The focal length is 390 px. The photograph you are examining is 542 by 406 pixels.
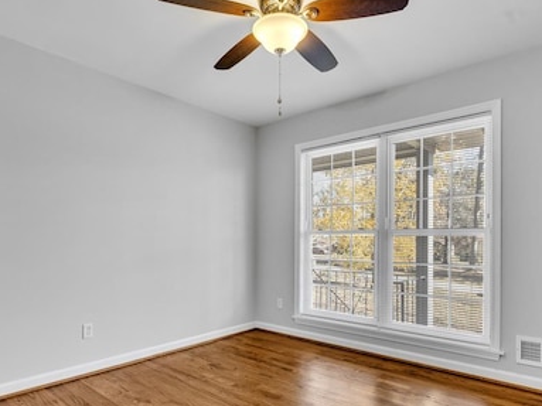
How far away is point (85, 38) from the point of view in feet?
9.59

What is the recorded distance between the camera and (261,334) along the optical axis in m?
4.46

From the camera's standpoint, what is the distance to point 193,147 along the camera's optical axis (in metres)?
4.20

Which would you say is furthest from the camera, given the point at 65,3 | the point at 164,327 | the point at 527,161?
the point at 164,327

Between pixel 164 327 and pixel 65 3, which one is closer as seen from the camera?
pixel 65 3

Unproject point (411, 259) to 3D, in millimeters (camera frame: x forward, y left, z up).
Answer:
(3636, -1315, -547)

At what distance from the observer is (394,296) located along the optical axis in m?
3.72

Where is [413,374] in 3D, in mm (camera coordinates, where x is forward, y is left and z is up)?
(3129, -1191, -1437)

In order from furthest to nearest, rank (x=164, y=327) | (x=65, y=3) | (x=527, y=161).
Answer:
1. (x=164, y=327)
2. (x=527, y=161)
3. (x=65, y=3)

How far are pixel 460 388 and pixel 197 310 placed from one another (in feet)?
8.39

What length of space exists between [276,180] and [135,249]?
192 centimetres

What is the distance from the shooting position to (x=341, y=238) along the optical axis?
4.23 meters

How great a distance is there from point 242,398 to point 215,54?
2593mm

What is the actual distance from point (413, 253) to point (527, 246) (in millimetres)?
915

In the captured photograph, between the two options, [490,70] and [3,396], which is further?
[490,70]

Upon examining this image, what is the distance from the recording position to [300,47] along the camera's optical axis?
243 cm

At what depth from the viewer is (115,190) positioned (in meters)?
3.45

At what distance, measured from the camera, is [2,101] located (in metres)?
2.85

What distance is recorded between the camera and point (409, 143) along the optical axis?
3.74 meters

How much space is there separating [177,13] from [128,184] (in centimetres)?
157

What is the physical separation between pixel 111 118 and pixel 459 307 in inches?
135

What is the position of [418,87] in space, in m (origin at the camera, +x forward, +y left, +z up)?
(3.64, -1.32, 1.02)

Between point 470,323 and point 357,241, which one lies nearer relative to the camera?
point 470,323
